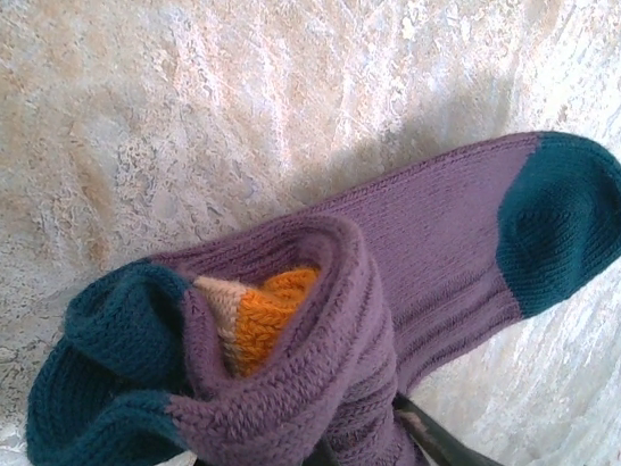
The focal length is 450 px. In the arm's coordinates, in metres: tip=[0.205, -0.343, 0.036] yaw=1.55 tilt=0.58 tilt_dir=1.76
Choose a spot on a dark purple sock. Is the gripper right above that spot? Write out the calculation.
Dark purple sock: pixel (294, 325)
Spot straight below the gripper: (205, 363)
Offset right in the image ≈ 0.002 m
Offset up in the image ≈ 0.025 m
Image right, in the arm's axes = (cos(yaw), sin(yaw)) = (cos(1.55), sin(1.55)) = (0.021, 1.000)
Image up, in the arm's axes = (-sin(yaw), cos(yaw)) = (-1.000, 0.021)
Move = offset right * image right + offset up * image up = 0.002 * (0.021, 1.000) + 0.025 * (-1.000, 0.021) = (-0.025, 0.003) m
Target = tip + move = (0.205, -0.343) + (-0.025, 0.003) = (0.180, -0.340) m
Distance to move = sqrt((-0.025)^2 + 0.003^2) = 0.025 m
Lined up (within 0.02 m)? 0.025 >= 0.02, so no
